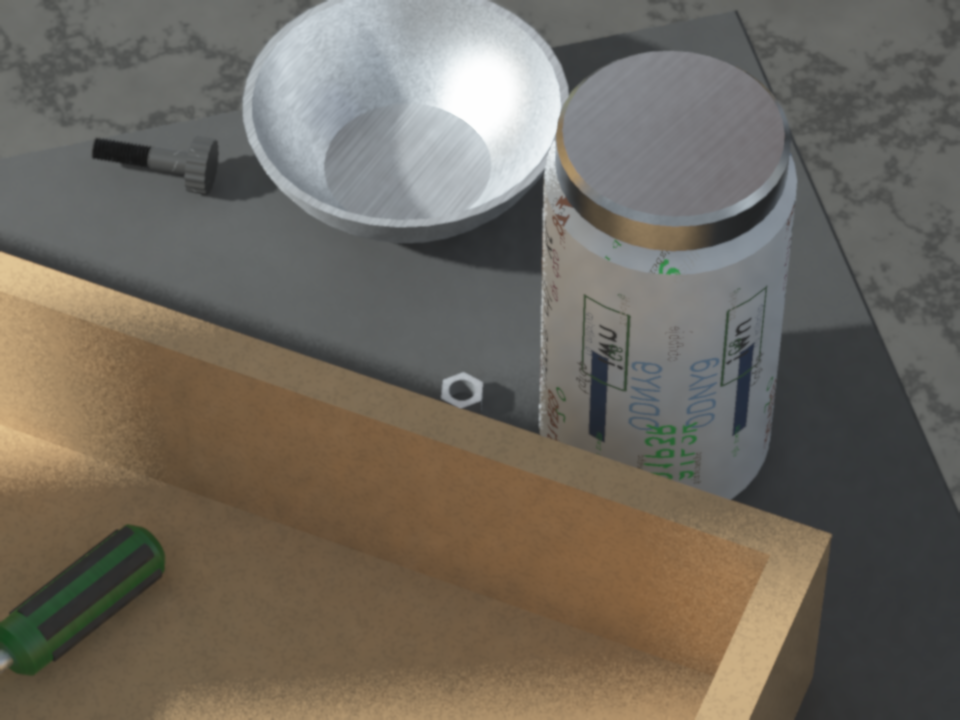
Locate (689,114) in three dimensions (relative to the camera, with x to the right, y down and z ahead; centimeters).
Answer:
(6.1, -7.1, 102.3)

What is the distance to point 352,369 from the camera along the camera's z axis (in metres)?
1.151

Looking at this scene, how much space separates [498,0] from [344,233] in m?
1.108

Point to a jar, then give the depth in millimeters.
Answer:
(666, 268), 1011 millimeters

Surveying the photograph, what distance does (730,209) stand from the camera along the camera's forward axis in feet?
3.283

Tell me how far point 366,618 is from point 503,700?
52mm

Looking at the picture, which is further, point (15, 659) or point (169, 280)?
point (169, 280)

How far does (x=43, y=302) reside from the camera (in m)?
1.072

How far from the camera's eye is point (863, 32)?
225.9 centimetres

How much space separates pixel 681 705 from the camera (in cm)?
106.7

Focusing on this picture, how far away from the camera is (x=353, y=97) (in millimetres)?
1215

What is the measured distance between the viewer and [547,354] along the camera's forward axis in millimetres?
1082

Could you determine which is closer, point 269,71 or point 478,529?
point 478,529

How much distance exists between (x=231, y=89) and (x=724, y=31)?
1016 mm

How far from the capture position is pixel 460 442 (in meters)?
1.039

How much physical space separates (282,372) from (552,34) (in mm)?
1227

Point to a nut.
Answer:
(465, 386)

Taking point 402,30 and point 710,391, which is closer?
point 710,391

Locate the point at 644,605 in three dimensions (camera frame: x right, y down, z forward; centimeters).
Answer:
(5.0, 7.4, 106.0)
